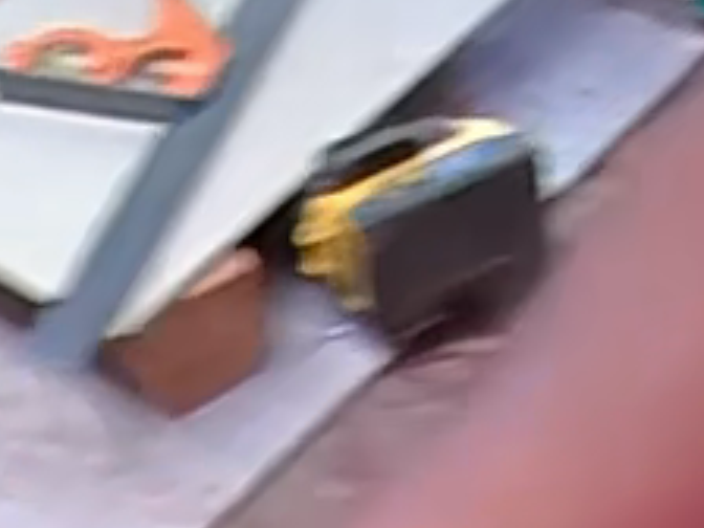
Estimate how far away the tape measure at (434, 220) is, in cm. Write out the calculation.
Opposite edges: (291, 233), (544, 233)
Real size ≈ 11.7 cm
Size in pixels = 544 − 291 = 253 px
Focal length ≈ 1790 px
Distance from the camera = focal length × real size ÷ size in pixels = 1790 × 11.7 ÷ 253 = 82.8 cm
